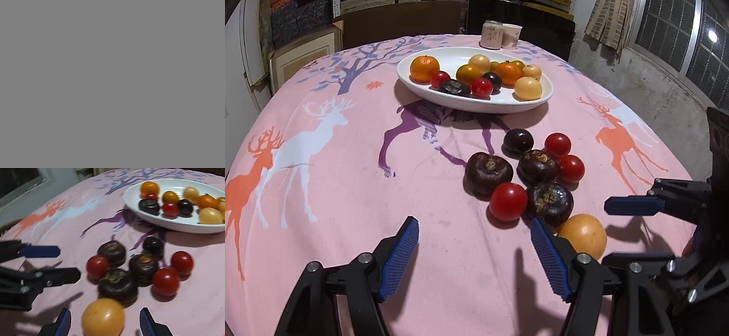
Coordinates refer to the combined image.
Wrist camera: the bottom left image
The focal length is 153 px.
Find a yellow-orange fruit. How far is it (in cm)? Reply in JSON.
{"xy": [103, 319], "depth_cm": 12.9}
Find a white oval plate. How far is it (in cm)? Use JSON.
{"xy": [184, 226], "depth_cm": 19.0}
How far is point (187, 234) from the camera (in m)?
0.22
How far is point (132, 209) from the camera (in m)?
0.24
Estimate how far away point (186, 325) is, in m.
0.13
